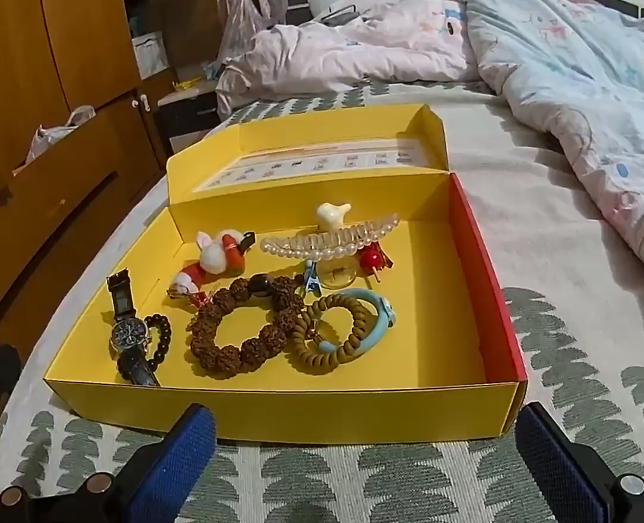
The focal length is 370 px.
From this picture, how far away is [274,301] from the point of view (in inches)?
11.75

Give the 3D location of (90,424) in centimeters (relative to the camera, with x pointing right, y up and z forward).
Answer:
(-20.0, -12.7, 24.3)

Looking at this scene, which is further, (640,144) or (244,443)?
(640,144)

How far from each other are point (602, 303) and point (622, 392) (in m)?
0.096

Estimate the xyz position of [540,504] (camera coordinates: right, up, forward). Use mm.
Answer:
(116, -129, 141)

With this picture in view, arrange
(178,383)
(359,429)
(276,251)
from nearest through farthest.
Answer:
(359,429)
(178,383)
(276,251)

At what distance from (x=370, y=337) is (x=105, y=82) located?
5.131 ft

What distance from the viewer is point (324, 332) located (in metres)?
0.268

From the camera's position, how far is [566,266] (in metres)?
0.292

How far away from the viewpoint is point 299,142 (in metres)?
0.605

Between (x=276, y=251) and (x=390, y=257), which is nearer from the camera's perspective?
(x=276, y=251)

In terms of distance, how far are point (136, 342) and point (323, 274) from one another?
0.177 metres

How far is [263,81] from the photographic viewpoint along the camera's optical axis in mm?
903

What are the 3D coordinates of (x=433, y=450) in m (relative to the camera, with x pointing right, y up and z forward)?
(0.061, -0.105, 0.180)

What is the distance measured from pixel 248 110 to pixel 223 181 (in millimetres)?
545

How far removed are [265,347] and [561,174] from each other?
43.5 centimetres

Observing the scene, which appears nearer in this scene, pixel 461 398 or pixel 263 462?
pixel 461 398

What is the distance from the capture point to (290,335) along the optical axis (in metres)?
0.262

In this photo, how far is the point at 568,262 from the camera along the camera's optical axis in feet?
0.963

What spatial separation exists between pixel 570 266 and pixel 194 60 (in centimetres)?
192.9

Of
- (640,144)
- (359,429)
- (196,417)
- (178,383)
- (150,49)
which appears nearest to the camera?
(196,417)

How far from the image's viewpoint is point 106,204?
3.719 ft

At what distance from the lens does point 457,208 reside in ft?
1.060
